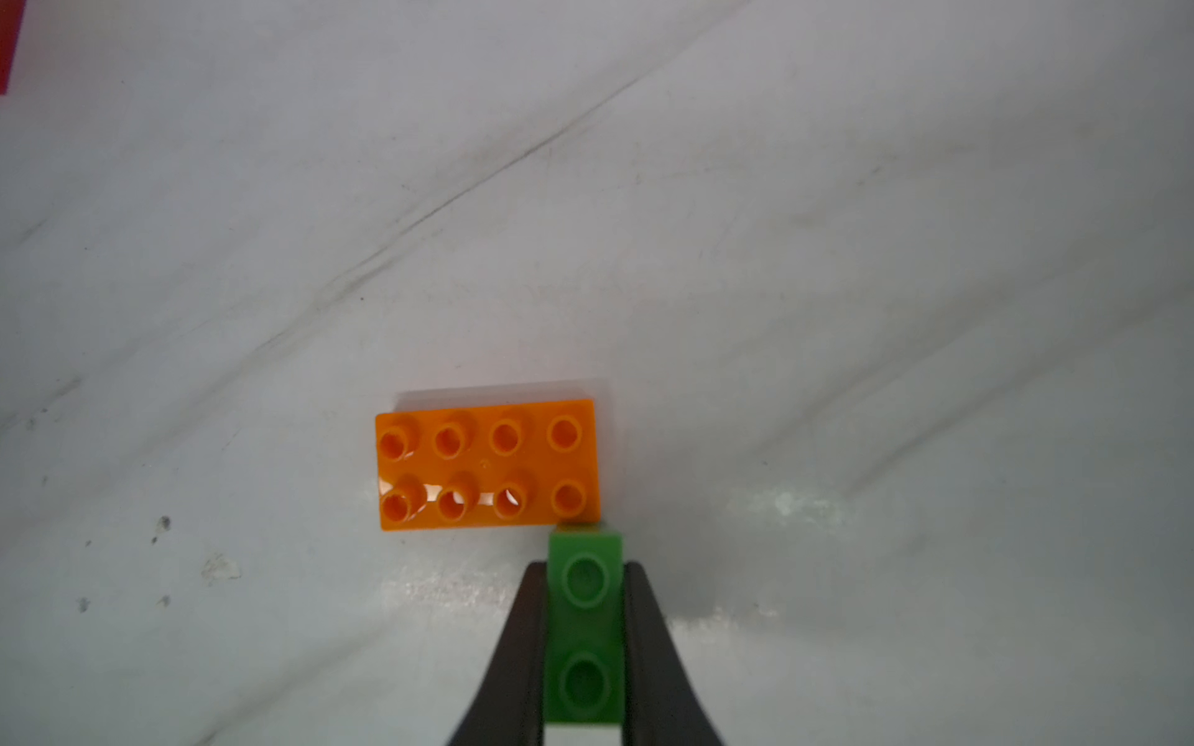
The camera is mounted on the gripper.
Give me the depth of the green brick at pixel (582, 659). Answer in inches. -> 3.0in
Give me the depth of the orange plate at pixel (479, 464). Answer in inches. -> 4.5in
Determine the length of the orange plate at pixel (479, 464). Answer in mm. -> 60mm
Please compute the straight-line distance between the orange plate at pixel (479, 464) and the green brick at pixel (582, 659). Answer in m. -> 0.052m
